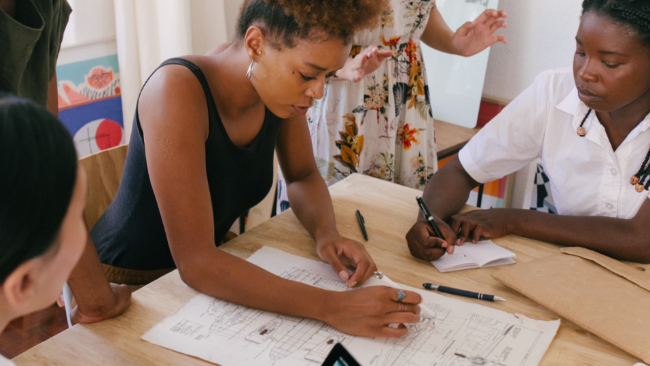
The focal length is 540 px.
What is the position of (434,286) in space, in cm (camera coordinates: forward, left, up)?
(107, -22, -20)

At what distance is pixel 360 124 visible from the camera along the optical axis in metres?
1.78

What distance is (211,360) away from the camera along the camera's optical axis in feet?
2.74

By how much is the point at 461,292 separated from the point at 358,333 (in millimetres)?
249

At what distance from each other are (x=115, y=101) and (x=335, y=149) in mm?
1033

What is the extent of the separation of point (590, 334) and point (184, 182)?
0.78m

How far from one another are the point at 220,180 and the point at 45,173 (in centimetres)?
75

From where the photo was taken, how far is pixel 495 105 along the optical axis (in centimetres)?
266

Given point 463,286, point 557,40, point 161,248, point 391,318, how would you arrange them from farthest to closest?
point 557,40 → point 161,248 → point 463,286 → point 391,318

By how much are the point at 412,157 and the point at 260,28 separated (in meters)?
0.97

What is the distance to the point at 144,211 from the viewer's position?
123cm

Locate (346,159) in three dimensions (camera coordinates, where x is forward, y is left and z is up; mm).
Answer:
(1790, -72, 78)

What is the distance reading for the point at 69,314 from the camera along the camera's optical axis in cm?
111

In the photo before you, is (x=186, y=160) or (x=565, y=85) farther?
(x=565, y=85)

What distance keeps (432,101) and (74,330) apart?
2161mm

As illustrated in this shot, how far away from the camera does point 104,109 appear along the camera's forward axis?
2201 millimetres

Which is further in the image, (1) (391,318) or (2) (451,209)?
(2) (451,209)

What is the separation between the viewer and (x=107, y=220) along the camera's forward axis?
52.0 inches

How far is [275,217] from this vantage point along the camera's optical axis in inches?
53.5

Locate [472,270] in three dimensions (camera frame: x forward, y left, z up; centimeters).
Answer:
(115, -32, -19)

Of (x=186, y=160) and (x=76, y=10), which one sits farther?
(x=76, y=10)

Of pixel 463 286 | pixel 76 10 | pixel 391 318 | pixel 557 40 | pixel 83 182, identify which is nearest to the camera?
pixel 83 182

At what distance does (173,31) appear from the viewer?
84.0 inches
